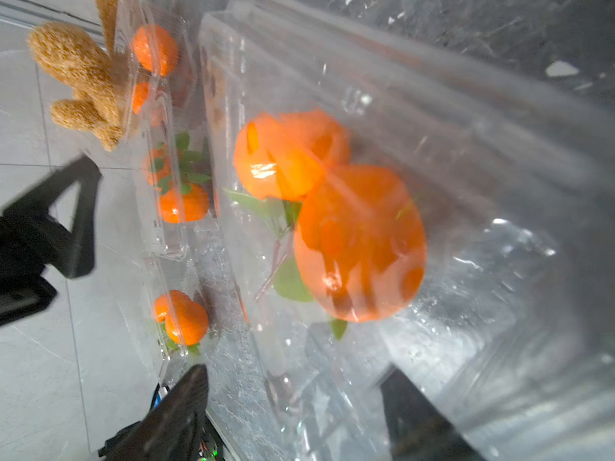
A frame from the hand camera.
How far does the spot at (190, 351) sit from the spot at (30, 444)?
a. 55.9 cm
b. 31.9 cm
a
I need to know: is the spot at (190, 351) over 70 cm from the camera?
a. No
b. Yes
a
which is deeper the spot at (320, 387) or the spot at (477, 228)
a. the spot at (477, 228)
b. the spot at (320, 387)
b
distance the spot at (112, 414) and the spot at (477, 228)
a. 90.2 cm
b. 141.4 cm
a
Judging by depth only, is the spot at (574, 377) nearer to the viewer than the spot at (30, 444)?
a. No
b. Yes
b
Need the farther of the spot at (559, 29) and the spot at (112, 414) from the camera.
a. the spot at (112, 414)
b. the spot at (559, 29)
a
